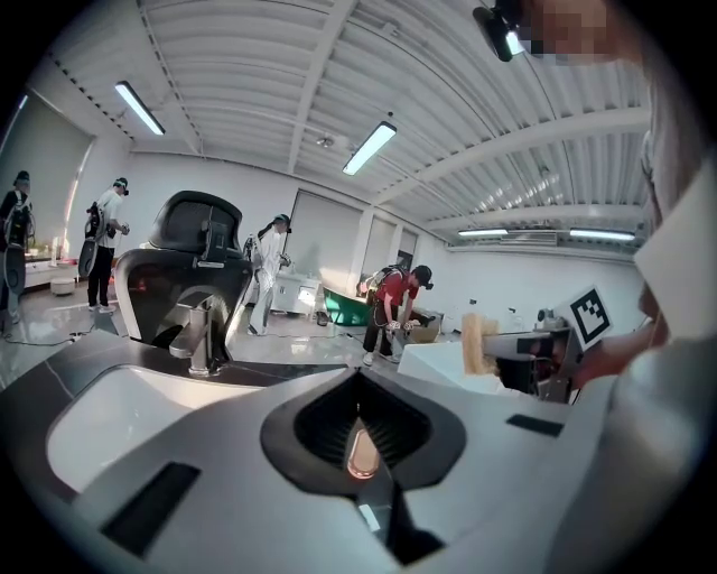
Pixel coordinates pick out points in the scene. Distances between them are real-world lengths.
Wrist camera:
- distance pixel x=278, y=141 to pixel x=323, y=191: 1.33 m
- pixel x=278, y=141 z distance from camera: 2.12 m
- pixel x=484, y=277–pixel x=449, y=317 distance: 1.48 m
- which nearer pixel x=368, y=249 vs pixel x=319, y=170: pixel x=319, y=170
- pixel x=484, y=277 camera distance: 3.86 m
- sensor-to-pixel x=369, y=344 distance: 2.20 m
